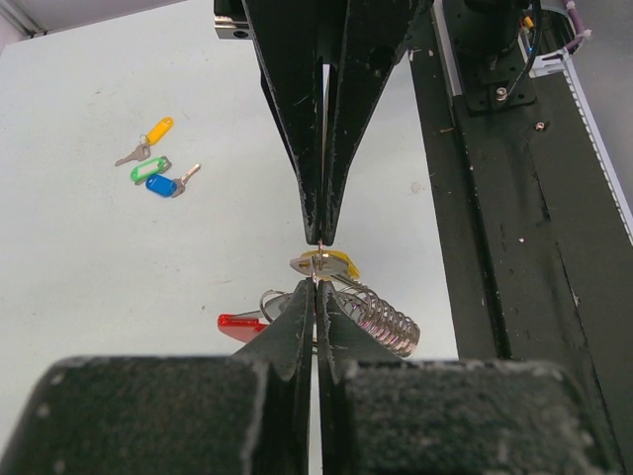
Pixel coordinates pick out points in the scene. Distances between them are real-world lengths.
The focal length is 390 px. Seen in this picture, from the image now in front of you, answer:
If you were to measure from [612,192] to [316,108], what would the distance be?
1.190 feet

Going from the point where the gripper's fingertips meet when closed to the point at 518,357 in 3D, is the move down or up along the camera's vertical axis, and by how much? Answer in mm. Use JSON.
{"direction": "down", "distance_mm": 81}

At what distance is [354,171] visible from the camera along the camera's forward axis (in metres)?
0.436

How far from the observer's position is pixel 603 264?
335 mm

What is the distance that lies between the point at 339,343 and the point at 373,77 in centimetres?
8.1

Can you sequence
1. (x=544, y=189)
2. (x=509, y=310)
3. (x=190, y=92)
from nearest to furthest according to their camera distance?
(x=509, y=310)
(x=544, y=189)
(x=190, y=92)

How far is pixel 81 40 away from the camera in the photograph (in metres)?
0.663

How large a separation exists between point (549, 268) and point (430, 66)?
283 millimetres

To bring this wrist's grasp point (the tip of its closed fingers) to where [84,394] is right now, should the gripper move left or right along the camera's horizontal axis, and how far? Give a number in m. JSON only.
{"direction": "left", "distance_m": 0.018}

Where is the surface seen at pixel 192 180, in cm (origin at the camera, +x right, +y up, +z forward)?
(-15.9, 7.5, 48.1)

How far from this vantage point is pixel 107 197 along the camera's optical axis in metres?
0.502

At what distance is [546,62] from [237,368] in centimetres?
52.5

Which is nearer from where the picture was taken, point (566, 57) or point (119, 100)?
point (566, 57)

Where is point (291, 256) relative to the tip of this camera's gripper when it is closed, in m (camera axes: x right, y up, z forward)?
(-0.028, 0.001, 0.259)

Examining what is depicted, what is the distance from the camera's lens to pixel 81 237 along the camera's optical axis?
0.486 metres

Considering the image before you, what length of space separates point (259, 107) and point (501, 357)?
40.3 cm

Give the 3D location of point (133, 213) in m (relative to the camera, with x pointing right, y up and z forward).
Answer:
(-0.234, 0.034, 0.481)

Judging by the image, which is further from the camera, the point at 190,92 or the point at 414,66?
the point at 190,92

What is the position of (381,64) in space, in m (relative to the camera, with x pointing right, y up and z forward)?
(0.018, 0.053, 0.115)

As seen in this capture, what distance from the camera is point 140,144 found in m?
0.524

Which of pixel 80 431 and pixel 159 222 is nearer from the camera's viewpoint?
pixel 80 431

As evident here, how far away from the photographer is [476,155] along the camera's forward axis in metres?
0.405

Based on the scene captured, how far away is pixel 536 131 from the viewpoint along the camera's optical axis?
0.400 metres

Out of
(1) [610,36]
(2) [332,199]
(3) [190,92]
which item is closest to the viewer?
(2) [332,199]

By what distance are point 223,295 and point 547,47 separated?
1.521 feet

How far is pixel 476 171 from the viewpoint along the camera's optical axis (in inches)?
15.69

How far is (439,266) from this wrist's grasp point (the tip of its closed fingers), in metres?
0.253
